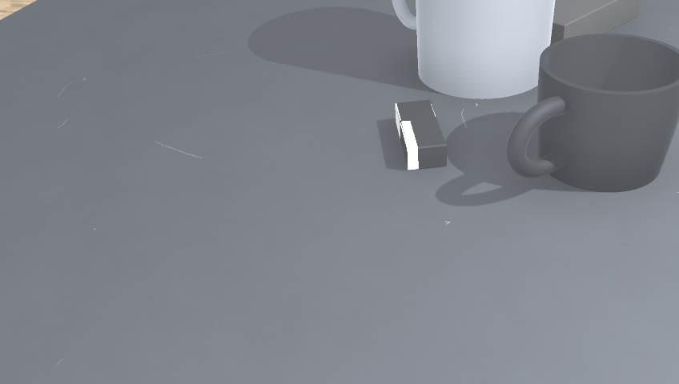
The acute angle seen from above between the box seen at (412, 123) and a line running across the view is 87 deg.
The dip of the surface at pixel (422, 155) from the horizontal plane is 90 deg.
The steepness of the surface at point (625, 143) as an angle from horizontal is 86 deg.
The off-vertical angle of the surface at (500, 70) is 1 deg.
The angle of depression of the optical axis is 35 deg.
